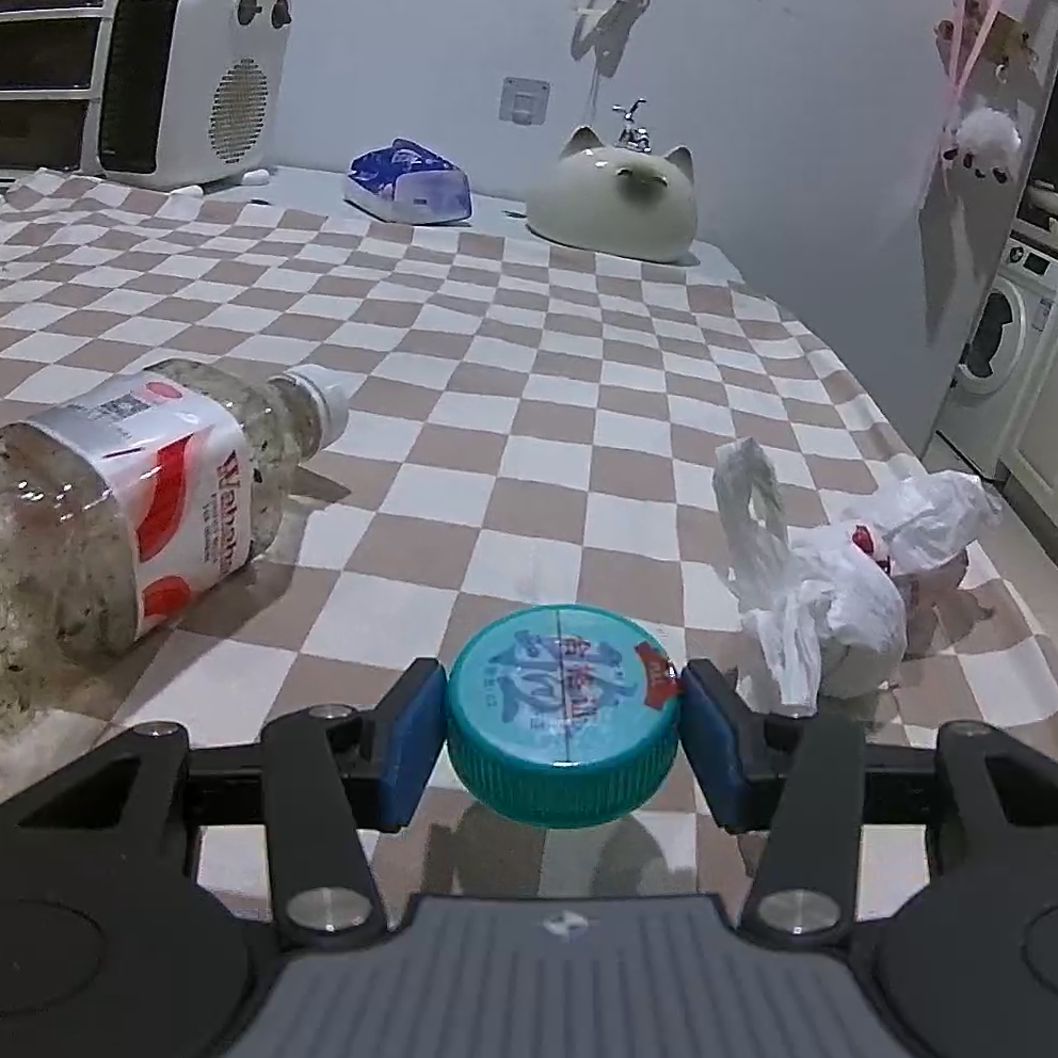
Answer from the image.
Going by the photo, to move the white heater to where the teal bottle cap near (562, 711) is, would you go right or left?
right
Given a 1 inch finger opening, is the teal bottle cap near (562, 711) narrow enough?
No.
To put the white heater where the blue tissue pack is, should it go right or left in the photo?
right
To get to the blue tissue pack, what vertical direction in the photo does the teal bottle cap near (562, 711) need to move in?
up
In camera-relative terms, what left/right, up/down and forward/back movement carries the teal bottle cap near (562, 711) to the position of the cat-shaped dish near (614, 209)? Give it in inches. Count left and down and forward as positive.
[-1.9, -12.2, +23.5]
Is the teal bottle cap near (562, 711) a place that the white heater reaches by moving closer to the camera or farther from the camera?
closer
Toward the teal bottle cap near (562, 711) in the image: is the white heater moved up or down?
down
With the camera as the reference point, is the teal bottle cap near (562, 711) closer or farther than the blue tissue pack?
closer
